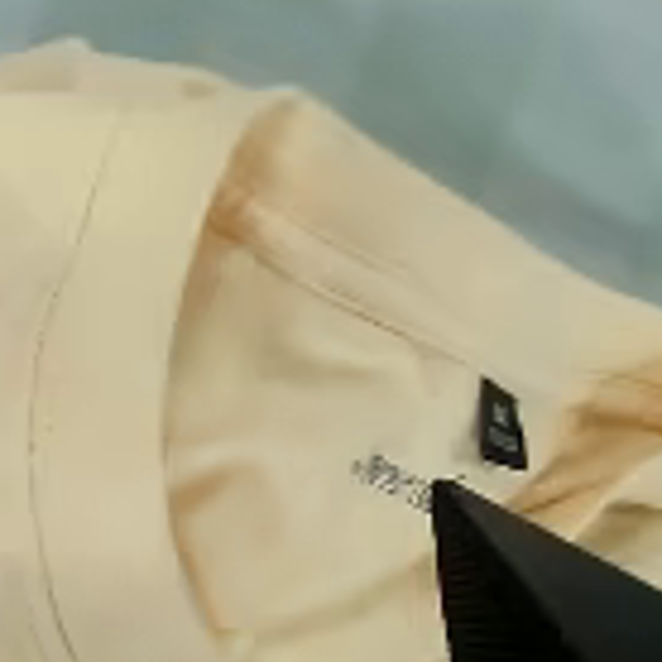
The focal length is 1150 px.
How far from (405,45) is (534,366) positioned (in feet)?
0.280

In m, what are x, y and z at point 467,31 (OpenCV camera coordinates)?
(0.033, -0.074, 0.289)

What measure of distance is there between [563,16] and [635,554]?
5.30 inches

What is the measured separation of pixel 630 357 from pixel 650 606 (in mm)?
203

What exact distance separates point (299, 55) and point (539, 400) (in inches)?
4.09

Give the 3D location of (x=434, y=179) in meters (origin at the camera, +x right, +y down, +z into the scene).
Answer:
(0.025, -0.038, 0.291)

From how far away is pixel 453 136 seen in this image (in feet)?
0.954

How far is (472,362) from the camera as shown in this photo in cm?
28.5

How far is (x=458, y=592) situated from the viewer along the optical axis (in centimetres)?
11.3

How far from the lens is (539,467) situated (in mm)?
294

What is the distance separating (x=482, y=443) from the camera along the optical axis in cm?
28.9

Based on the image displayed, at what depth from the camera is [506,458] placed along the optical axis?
290mm

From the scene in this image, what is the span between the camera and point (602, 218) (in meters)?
0.294

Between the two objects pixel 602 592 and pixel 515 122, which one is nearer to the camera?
pixel 602 592

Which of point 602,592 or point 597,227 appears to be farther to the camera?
point 597,227

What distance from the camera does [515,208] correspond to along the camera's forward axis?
29.3 cm

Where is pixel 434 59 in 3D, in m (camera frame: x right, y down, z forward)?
(0.025, -0.067, 0.289)

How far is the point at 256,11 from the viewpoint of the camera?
28.6 centimetres

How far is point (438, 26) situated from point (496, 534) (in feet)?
0.680

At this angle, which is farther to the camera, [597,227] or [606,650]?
[597,227]
